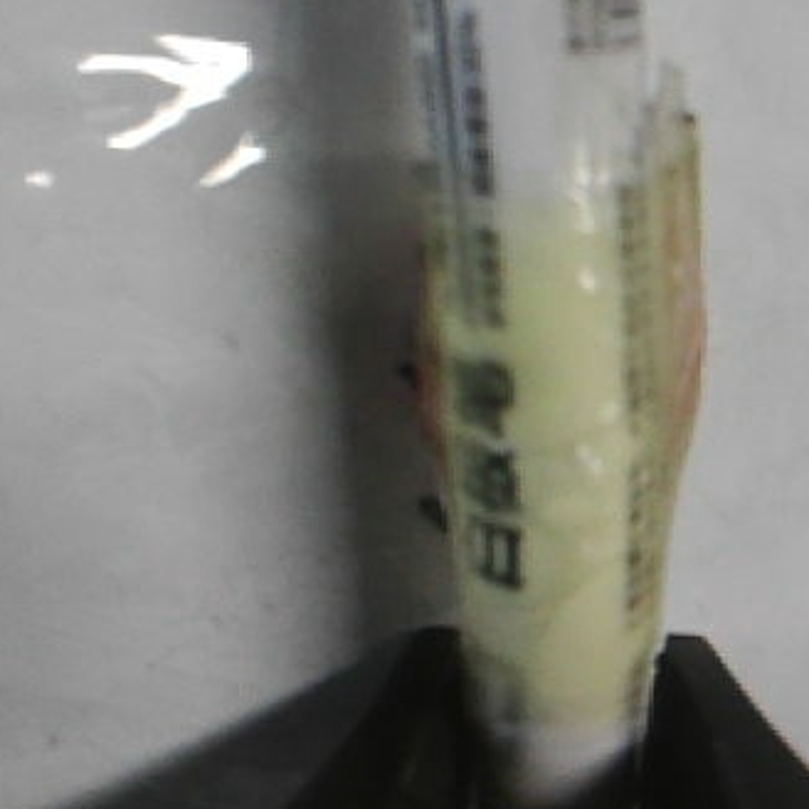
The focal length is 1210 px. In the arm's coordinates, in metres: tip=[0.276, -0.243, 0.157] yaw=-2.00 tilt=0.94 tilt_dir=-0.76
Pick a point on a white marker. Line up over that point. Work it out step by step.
White marker: at (556, 403)
Going straight down, the gripper lands at: (552, 723)
Error right in the picture ≈ -0.022 m
Error up in the picture ≈ 0.007 m
Picture right, in the arm's axes = (cos(yaw), sin(yaw)) = (cos(-2.00), sin(-2.00)) = (-0.416, -0.909)
Picture up, in the arm's axes = (-sin(yaw), cos(yaw)) = (0.909, -0.416)
Move = error right × picture right + error up × picture up = -0.022 × (-0.416, -0.909) + 0.007 × (0.909, -0.416) = (0.016, 0.017) m
New position = tip + move = (0.276, -0.243) + (0.016, 0.017) = (0.292, -0.226) m
Length of the move = √(0.016² + 0.017²) = 0.023 m
Lined up already (within 0.02 m)? 0.023 ≥ 0.02, so no
